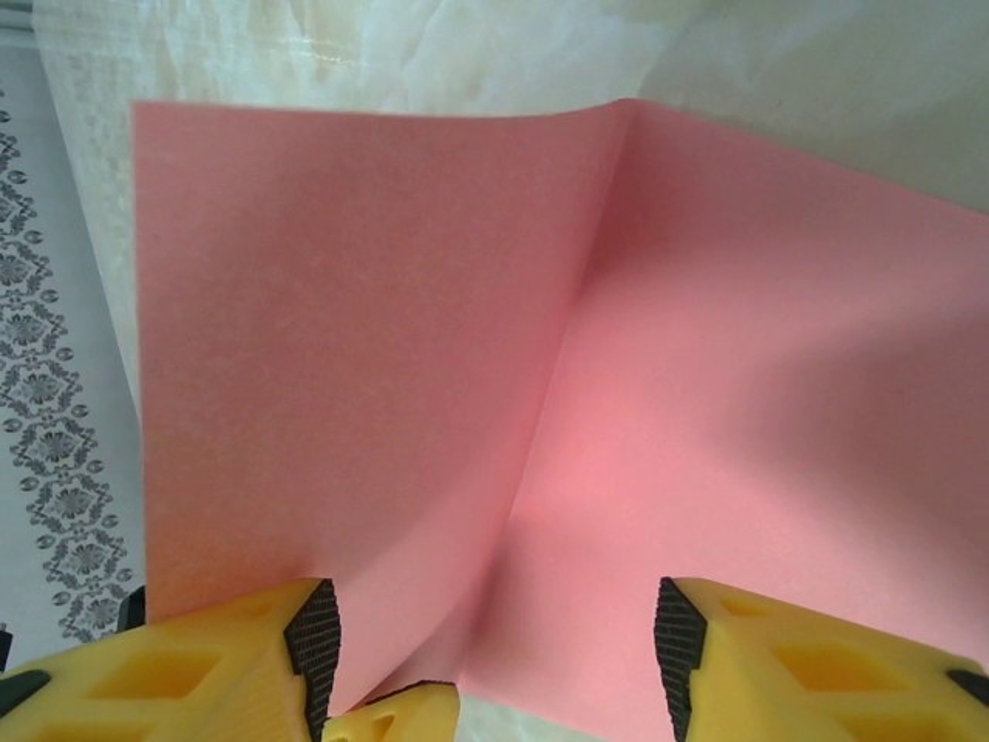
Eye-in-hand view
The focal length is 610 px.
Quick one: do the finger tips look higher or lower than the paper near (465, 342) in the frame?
lower
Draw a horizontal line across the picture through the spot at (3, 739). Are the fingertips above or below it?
above
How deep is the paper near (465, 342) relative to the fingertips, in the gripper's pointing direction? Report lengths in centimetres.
2.8 centimetres
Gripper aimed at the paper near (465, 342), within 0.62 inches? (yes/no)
no
